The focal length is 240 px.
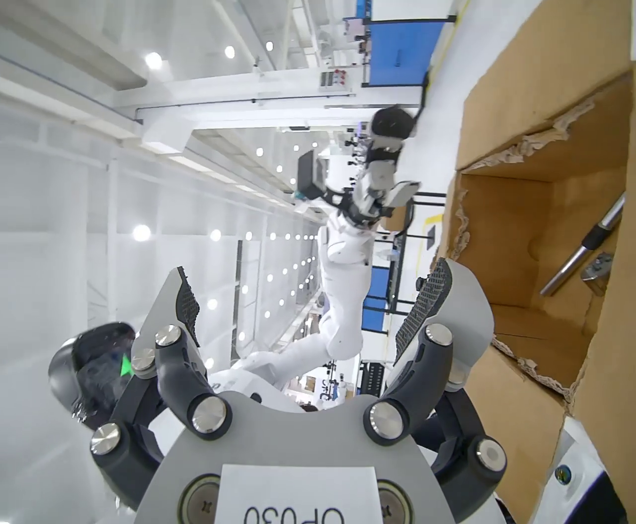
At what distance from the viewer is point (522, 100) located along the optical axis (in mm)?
209

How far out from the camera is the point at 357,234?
1.353 ft

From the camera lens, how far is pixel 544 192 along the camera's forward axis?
1.202 ft

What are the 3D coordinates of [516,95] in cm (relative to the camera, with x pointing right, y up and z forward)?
(21.9, 16.3, 21.8)

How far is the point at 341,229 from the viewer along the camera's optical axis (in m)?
0.426

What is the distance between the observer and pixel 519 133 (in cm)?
22.3

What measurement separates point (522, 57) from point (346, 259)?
36.1 cm

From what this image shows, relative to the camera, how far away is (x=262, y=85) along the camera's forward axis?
3.736m

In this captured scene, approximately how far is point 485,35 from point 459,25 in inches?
35.94

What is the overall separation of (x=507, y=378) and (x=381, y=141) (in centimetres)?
31.6

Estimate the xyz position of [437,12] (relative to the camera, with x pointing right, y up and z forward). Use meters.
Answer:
(1.632, 2.931, 2.570)

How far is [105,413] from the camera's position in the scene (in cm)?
42.1

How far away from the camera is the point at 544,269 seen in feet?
1.193

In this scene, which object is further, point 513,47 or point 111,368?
point 111,368

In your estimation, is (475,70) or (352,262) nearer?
(352,262)

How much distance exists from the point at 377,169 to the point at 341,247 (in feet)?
0.526

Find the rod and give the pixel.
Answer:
[582,247]

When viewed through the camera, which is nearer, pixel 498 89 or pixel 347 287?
pixel 498 89
